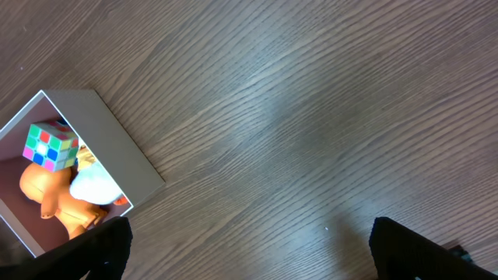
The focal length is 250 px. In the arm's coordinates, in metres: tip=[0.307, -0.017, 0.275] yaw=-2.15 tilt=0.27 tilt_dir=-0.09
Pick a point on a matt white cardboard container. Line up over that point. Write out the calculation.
Matt white cardboard container: at (75, 105)
Where the gripper would land: (272, 126)
Gap right in the picture ≈ -0.273 m
Gap up in the picture ≈ 0.030 m
Picture right, in the arm's axes = (cos(yaw), sin(yaw)) = (cos(-2.15), sin(-2.15)) = (-0.547, -0.837)
Picture up, in the arm's axes = (-sin(yaw), cos(yaw)) = (0.837, -0.547)
Move = gap right × picture right + gap up × picture up = -0.273 × (-0.547, -0.837) + 0.030 × (0.837, -0.547) = (0.174, 0.212) m
Target = tip + move = (0.307, -0.017) + (0.174, 0.212) = (0.481, 0.195) m
Length of the move = √(0.174² + 0.212²) = 0.274 m
Lined up before moving (within 0.02 m)? 0.274 ≥ 0.02, so no
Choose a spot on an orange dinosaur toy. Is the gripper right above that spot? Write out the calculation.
Orange dinosaur toy: at (43, 183)
Where the gripper would land: (272, 126)
Gap right in the picture ≈ -0.348 m
Gap up in the picture ≈ -0.093 m
Picture right, in the arm's axes = (cos(yaw), sin(yaw)) = (cos(-2.15), sin(-2.15)) = (-0.547, -0.837)
Picture up, in the arm's axes = (-sin(yaw), cos(yaw)) = (0.837, -0.547)
Move = gap right × picture right + gap up × picture up = -0.348 × (-0.547, -0.837) + (-0.093) × (0.837, -0.547) = (0.113, 0.342) m
Target = tip + move = (0.307, -0.017) + (0.113, 0.342) = (0.420, 0.325) m
Length of the move = √(0.113² + 0.342²) = 0.360 m
Lined up (within 0.02 m)? 0.360 ≥ 0.02, so no
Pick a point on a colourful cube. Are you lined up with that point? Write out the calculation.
Colourful cube: at (50, 148)
Where the gripper would land: (272, 126)
Gap right in the picture ≈ -0.325 m
Gap up in the picture ≈ -0.035 m
Picture right, in the arm's axes = (cos(yaw), sin(yaw)) = (cos(-2.15), sin(-2.15)) = (-0.547, -0.837)
Picture up, in the arm's axes = (-sin(yaw), cos(yaw)) = (0.837, -0.547)
Move = gap right × picture right + gap up × picture up = -0.325 × (-0.547, -0.837) + (-0.035) × (0.837, -0.547) = (0.148, 0.291) m
Target = tip + move = (0.307, -0.017) + (0.148, 0.291) = (0.455, 0.274) m
Length of the move = √(0.148² + 0.291²) = 0.326 m
Lined up (within 0.02 m)? 0.326 ≥ 0.02, so no
